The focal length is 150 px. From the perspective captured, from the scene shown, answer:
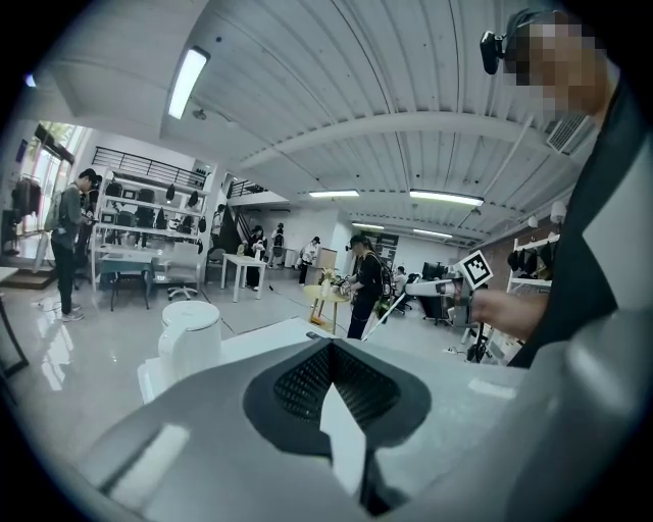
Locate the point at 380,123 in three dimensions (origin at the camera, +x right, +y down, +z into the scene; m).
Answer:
(0.566, -1.525, 1.302)

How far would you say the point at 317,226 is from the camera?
492.5 centimetres

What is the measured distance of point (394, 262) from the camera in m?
4.66

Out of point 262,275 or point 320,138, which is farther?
point 262,275

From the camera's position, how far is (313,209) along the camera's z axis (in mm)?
4957

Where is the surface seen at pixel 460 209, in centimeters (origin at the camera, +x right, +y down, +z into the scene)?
(299.0, -120.7, 275.3)

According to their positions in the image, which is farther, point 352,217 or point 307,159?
point 352,217

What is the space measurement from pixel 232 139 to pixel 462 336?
20.298ft

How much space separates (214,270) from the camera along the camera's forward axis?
309.1cm

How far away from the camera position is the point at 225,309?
6.984 ft

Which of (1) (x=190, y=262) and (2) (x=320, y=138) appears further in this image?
(1) (x=190, y=262)

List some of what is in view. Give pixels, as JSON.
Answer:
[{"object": "straw", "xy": [387, 314]}]

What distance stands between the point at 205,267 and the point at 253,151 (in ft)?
8.53

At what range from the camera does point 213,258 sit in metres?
3.01

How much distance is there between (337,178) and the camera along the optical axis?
3.17 m

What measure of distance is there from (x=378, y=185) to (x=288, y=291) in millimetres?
3287

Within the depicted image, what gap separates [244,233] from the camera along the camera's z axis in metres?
6.16

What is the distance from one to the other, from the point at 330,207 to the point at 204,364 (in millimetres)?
4910
